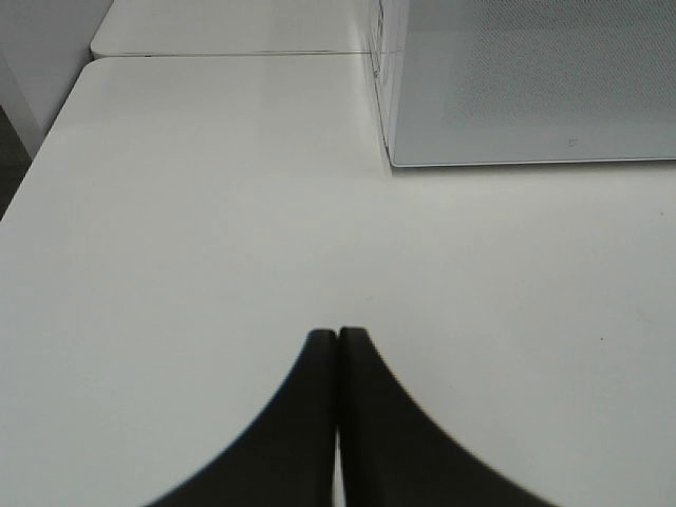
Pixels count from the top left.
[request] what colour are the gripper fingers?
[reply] they're black.
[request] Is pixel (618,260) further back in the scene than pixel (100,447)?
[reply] Yes
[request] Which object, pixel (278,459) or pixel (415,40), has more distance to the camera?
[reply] Pixel (415,40) is the more distant one.
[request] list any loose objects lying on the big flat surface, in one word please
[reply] none
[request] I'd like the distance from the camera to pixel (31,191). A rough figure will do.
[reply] Approximately 52 centimetres.
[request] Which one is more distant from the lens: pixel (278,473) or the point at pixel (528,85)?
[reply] The point at pixel (528,85) sits farther back.
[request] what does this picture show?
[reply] a mostly bare, smooth white surface with a grey, finely patterned panel at the top right and a dark gripper poking in from the bottom.
